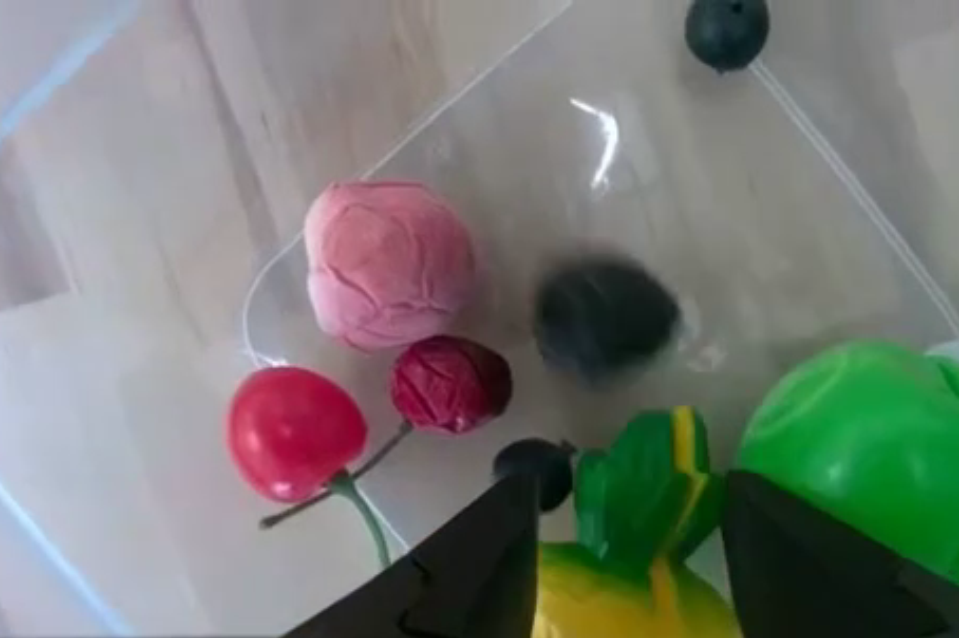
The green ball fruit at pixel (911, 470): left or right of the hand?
Right
